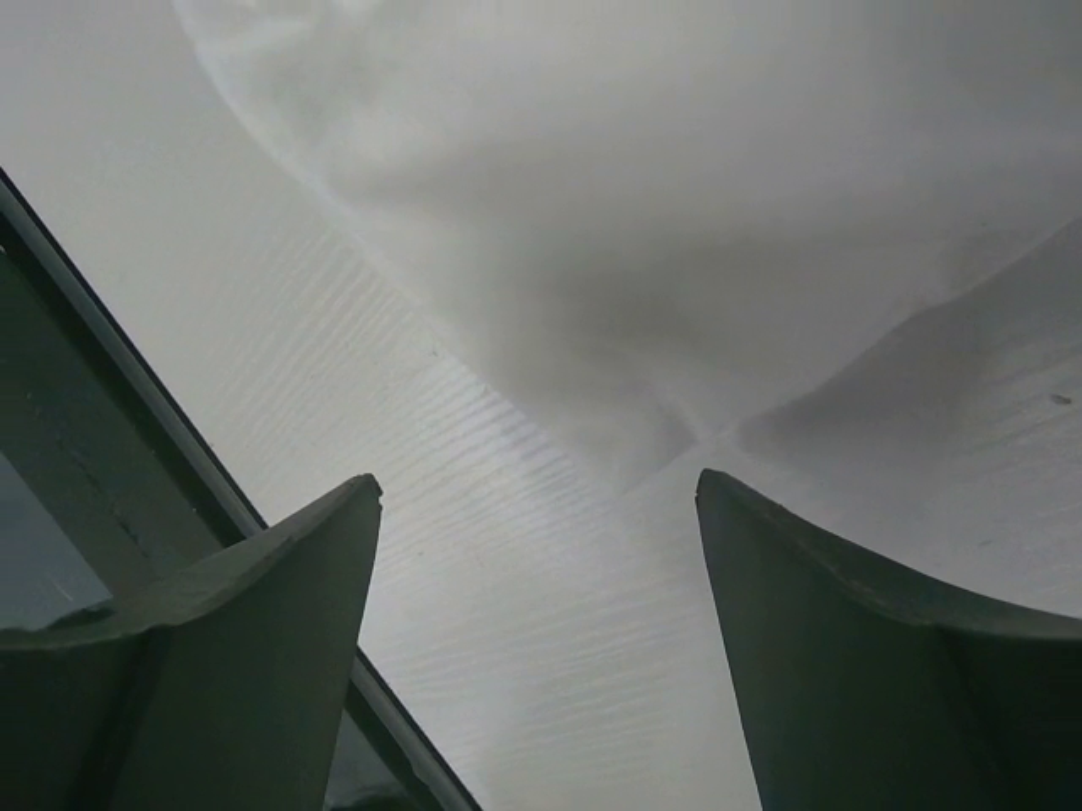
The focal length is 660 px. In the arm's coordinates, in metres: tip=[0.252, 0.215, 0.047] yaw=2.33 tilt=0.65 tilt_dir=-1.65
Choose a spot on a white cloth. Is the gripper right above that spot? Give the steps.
White cloth: pixel (660, 212)
Going straight down, the gripper lands at: (597, 418)
Error right in the image ≈ 0.014 m
Error up in the image ≈ 0.056 m
Image right, in the arm's axes = (cos(yaw), sin(yaw)) = (cos(2.33), sin(2.33)) = (-0.688, 0.725)
Image up, in the arm's axes = (-sin(yaw), cos(yaw)) = (-0.725, -0.688)
Move = error right * image right + error up * image up = 0.014 * (-0.688, 0.725) + 0.056 * (-0.725, -0.688) = (-0.050, -0.028) m
New position = tip + move = (0.252, 0.215) + (-0.050, -0.028) = (0.202, 0.187) m
Length of the move = sqrt((-0.050)^2 + (-0.028)^2) = 0.057 m
Lined up (within 0.02 m)? 0.057 >= 0.02, so no
